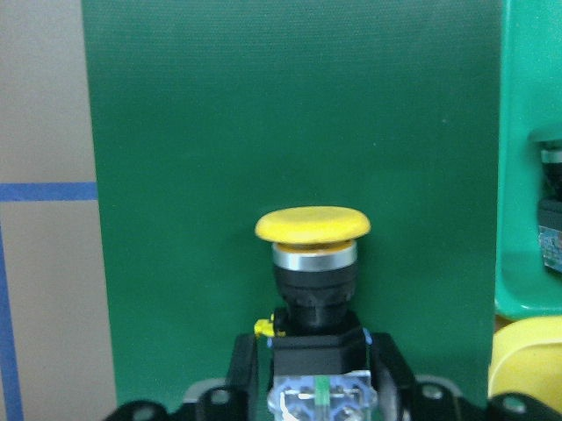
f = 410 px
Question: How far off is the point at [138, 351] from whoever took this picture?
Answer: The point at [138, 351] lies at roughly 6.3 inches from the camera.

Question: Measure the point at [140, 196] to the point at [138, 351], straight line.
Answer: The estimated distance from the point at [138, 351] to the point at [140, 196] is 2.4 inches.

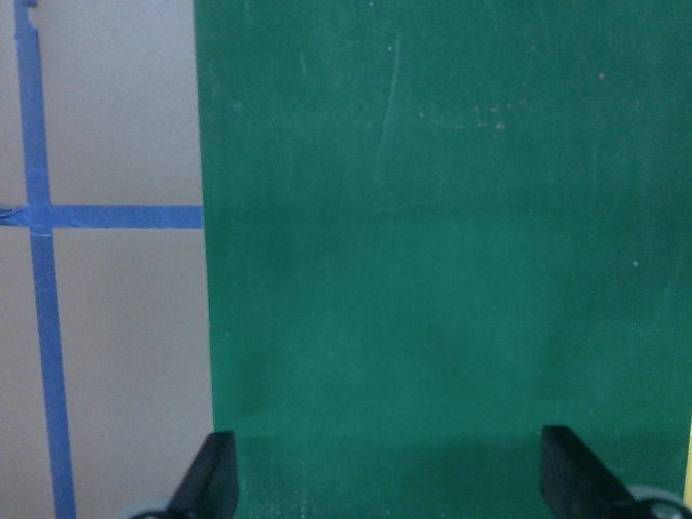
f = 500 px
Question: How far off is the point at [270, 54] from whoever took this picture?
Answer: The point at [270, 54] lies at roughly 5.7 inches from the camera.

Question: Measure the point at [36, 65] to the point at [470, 447], straight line.
Answer: The estimated distance from the point at [470, 447] to the point at [36, 65] is 9.0 inches.

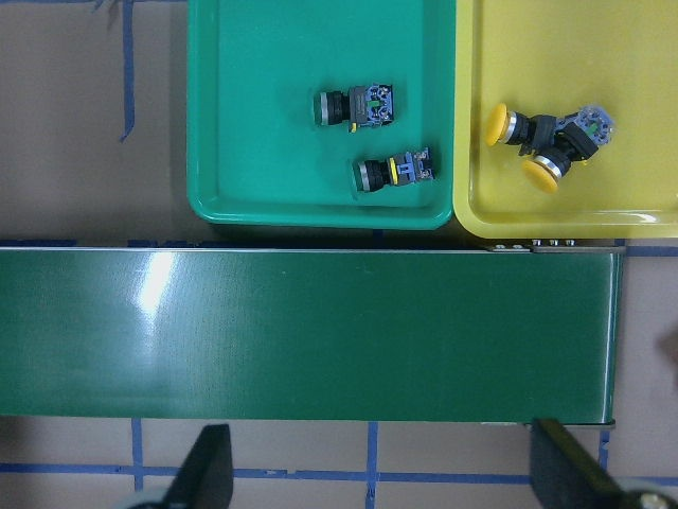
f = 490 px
Question: How far off is the point at [655, 490] from whoever took this picture?
Answer: The point at [655, 490] lies at roughly 20.0 inches from the camera.

Question: Measure the point at [452, 202] to the point at [614, 119], straight line.
Answer: The estimated distance from the point at [614, 119] to the point at [452, 202] is 7.0 inches.

